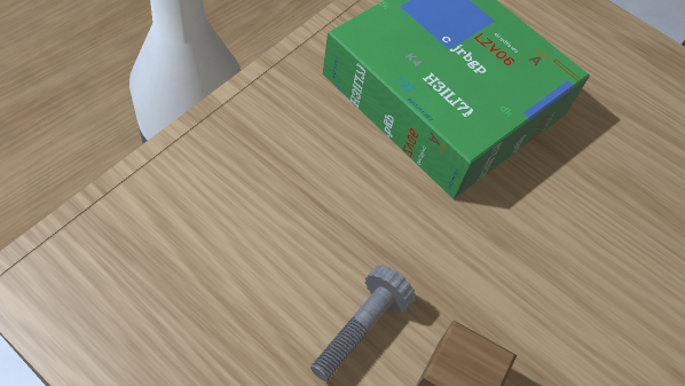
In the depth comparison of the box seen at [451, 77] and the cube seen at [464, 376], the closer one is the cube.
In the depth comparison of the bolt seen at [383, 297] and the spot at pixel [501, 52], the closer one is the bolt seen at [383, 297].
In the depth comparison of the spot at pixel [677, 265] and the spot at pixel [247, 16], the closer one is the spot at pixel [677, 265].
In the depth comparison of the spot at pixel [675, 24] and the spot at pixel [252, 158], the closer one is the spot at pixel [252, 158].
The photo places the spot at pixel [430, 191] at a depth of 29 cm.
The straight-line distance between the bolt seen at [383, 297] and the box seen at [451, 77] is 10 cm.
The camera is separated from the spot at pixel [449, 297] by 27 cm.
